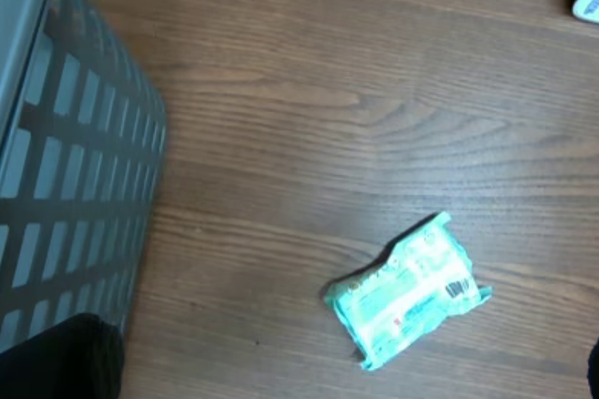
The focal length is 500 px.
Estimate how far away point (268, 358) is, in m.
0.404
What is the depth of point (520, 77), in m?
0.435
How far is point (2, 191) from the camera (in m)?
0.172
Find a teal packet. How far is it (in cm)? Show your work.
Pixel: (391, 303)
Endpoints: (346, 329), (466, 254)
Size in the image = sqrt((466 - 346)^2 + (329 - 254)^2) = 142 px
Actual size: about 11.0 cm
Depth = focal length * actual size / size in the image = 500 * 11.0 / 142 = 38.7 cm
